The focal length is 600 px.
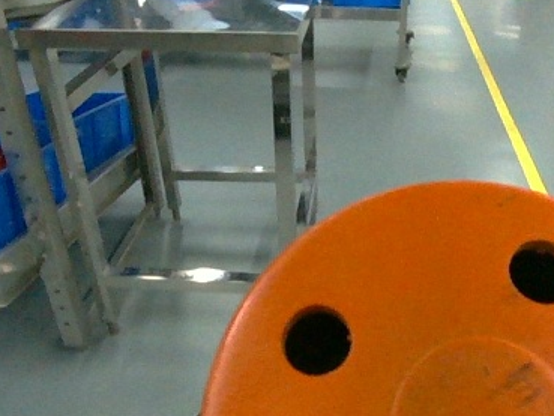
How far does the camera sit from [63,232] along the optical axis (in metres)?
1.49

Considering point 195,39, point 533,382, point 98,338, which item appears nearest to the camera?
point 533,382

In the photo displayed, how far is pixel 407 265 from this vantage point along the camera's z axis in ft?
0.26

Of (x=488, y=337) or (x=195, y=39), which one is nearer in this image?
(x=488, y=337)

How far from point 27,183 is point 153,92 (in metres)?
0.66

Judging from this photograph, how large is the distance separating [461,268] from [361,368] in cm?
1.9

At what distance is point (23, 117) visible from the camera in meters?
1.24

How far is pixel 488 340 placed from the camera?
0.244 ft

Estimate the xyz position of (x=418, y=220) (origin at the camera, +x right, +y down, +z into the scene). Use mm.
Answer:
(19, 2, 82)

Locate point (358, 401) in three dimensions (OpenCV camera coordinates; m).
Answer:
(0.010, 0.024, 0.073)

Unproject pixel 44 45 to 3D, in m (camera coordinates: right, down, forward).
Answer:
(-0.439, -0.309, 1.208)

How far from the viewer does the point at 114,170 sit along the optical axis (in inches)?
73.46

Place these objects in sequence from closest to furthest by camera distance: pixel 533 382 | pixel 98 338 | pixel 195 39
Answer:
pixel 533 382
pixel 195 39
pixel 98 338

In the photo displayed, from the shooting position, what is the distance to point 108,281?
1.51 metres

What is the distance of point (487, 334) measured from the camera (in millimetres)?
75

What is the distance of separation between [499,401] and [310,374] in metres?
0.02

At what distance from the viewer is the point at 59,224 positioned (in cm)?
140.1

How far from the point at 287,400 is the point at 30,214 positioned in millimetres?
1368

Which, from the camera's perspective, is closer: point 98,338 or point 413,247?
point 413,247

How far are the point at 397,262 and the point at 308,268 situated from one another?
12 millimetres

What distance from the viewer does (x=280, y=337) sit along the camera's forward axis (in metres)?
0.08
